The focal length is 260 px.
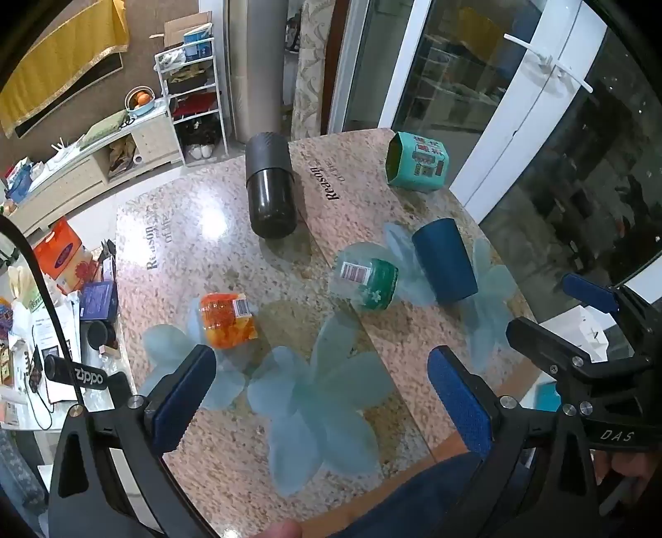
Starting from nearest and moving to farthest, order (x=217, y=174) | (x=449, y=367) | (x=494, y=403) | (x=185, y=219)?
(x=494, y=403), (x=449, y=367), (x=185, y=219), (x=217, y=174)

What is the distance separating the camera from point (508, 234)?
1289 millimetres

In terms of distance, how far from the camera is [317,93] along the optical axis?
1.224 metres

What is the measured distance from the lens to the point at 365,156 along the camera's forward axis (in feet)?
1.577

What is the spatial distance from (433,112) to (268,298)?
2.312m

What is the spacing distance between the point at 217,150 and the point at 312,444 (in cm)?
177.4

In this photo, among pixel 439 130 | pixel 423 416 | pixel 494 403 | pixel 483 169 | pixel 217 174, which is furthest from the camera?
pixel 439 130

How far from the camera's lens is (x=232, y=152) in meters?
1.481

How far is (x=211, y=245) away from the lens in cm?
35.1

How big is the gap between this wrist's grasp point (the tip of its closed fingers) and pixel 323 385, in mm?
187

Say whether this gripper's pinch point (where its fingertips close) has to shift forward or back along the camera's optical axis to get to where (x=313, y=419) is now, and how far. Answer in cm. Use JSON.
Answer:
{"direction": "forward", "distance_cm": 13.8}

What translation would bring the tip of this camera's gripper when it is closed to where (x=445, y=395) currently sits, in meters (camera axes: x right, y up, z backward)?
(0.051, -0.016, 0.041)

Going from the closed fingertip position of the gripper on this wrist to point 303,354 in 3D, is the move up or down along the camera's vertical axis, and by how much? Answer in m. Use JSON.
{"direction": "down", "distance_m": 0.063}

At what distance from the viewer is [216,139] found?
1408mm

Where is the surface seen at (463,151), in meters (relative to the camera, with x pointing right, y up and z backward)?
(1.269, 1.135, -1.887)

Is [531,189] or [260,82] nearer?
[260,82]

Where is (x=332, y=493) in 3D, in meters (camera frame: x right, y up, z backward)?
(0.008, -0.268, -0.226)

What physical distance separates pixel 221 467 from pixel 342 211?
0.414 m

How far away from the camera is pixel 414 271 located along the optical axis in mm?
373

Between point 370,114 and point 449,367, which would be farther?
point 370,114

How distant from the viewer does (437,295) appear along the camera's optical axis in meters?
0.350

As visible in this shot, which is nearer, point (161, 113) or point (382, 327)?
point (382, 327)

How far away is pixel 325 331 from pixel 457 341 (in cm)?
19.9

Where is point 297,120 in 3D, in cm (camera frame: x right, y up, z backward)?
(-17.5, 96.9, -137.8)

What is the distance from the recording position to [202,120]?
4.231ft

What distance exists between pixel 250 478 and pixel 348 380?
0.180 meters

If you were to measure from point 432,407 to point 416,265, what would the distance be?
0.214 m
